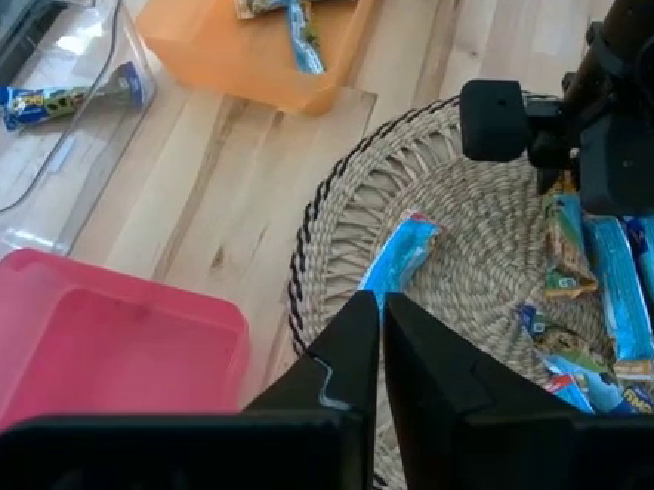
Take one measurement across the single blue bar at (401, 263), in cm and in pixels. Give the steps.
True size ~ 3.2 cm
Opposite edges: (380, 248), (414, 273)
Size in the image = sqrt((414 - 380)**2 + (273 - 248)**2) = 42 px
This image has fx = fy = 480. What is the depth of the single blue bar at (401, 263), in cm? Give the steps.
Distance from the camera = focal length * true size / size in the image = 480 * 3.2 / 42 = 36.6 cm
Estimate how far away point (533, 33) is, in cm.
47.7
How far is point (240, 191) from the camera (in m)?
0.422
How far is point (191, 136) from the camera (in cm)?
44.5
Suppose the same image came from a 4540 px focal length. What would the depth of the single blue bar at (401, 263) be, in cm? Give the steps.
Distance from the camera = focal length * true size / size in the image = 4540 * 3.2 / 42 = 345.9 cm
